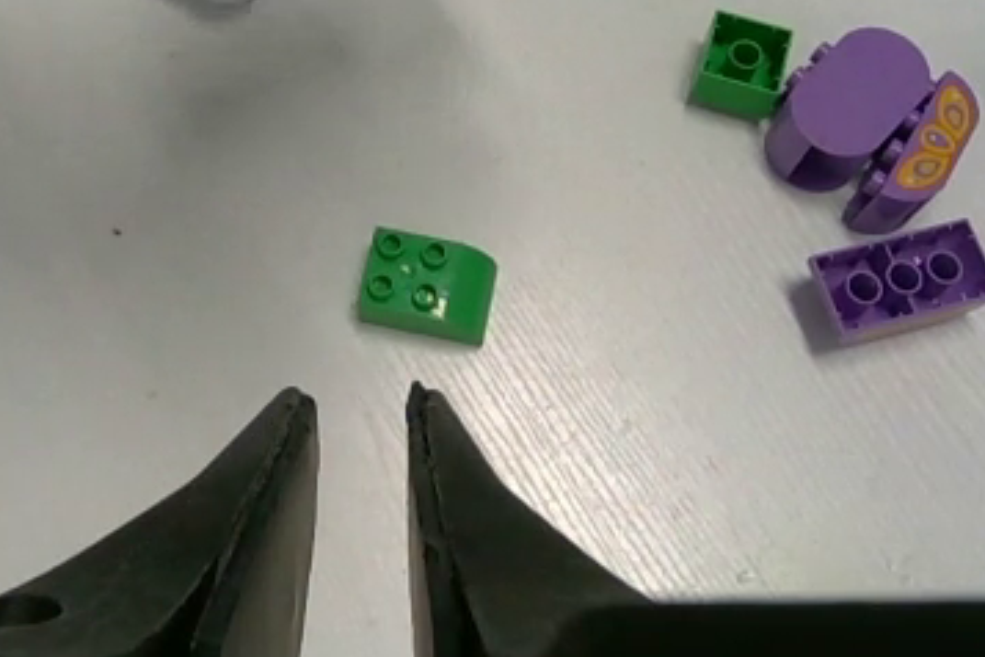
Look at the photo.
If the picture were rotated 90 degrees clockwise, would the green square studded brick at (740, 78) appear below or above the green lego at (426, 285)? below
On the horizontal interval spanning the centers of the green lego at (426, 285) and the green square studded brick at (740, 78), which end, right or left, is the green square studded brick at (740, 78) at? right
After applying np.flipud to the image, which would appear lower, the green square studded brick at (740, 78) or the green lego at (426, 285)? the green square studded brick
